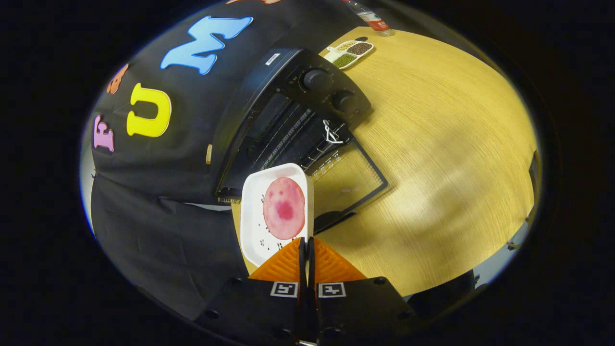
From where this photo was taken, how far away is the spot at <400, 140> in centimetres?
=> 22 centimetres
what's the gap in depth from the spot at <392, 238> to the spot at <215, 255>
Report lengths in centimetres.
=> 30 centimetres
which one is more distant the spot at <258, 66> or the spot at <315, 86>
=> The spot at <258, 66>
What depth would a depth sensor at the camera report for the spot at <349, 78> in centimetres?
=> 18 centimetres
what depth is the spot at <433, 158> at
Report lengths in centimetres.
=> 18 centimetres
